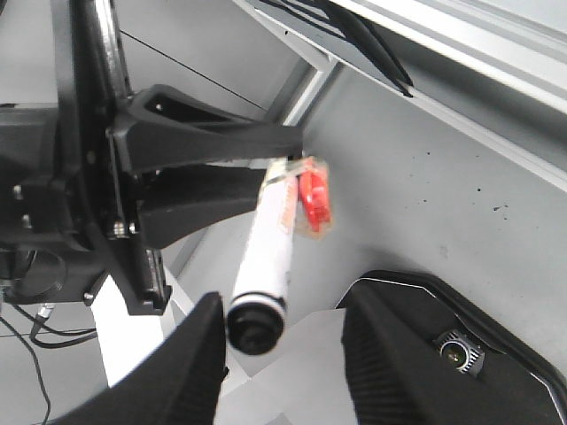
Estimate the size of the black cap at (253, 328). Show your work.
Physical span ≈ 1.4 cm
Endpoints: (229, 331), (282, 326)
Apparent span = √((282 − 229)² + (331 − 326)²) = 53 px
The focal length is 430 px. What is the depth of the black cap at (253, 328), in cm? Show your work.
Depth = focal length × physical span / apparent span = 430 × 1.4 / 53 = 11.4 cm
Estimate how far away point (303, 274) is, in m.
1.253
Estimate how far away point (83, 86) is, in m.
0.172
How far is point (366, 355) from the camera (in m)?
0.094
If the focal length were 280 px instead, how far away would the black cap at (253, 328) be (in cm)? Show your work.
Depth = focal length × physical span / apparent span = 280 × 1.4 / 53 = 7.4 cm
